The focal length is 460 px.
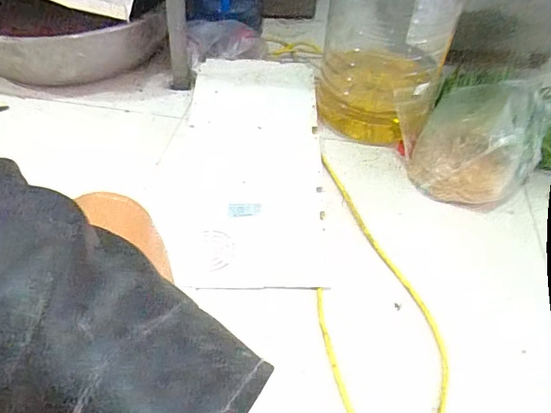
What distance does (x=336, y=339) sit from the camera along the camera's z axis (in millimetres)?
770

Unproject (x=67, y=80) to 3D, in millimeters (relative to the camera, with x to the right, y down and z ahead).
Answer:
(-557, -338, 1231)

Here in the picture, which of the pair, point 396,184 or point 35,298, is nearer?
point 35,298

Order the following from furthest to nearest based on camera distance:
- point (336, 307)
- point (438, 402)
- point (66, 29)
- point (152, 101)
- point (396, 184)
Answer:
1. point (152, 101)
2. point (66, 29)
3. point (396, 184)
4. point (336, 307)
5. point (438, 402)

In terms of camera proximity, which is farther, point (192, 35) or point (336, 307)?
point (192, 35)

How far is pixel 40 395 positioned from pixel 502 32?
1382mm

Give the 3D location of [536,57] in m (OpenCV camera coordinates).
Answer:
(0.643, -0.366, 1.144)

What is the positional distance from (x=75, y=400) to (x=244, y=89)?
1.137 meters

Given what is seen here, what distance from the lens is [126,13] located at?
1111 mm

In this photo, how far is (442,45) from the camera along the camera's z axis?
2.961 feet

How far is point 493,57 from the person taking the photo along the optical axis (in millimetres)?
1278

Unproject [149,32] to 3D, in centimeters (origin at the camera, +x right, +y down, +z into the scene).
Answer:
(-33.2, -46.0, 121.4)

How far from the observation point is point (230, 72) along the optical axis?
4.098ft

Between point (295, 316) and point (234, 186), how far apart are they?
1.156 feet

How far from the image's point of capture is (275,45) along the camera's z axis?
1.412 metres

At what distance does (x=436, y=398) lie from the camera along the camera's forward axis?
2.254 feet

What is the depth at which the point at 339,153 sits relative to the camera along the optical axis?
107.1cm

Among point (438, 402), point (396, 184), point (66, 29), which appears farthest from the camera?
point (66, 29)

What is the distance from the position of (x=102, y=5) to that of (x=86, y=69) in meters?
0.177

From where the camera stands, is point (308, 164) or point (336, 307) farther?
point (308, 164)

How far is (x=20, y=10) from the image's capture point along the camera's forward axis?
3.547ft

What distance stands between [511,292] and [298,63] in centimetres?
79.8

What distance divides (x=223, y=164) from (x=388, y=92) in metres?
0.404
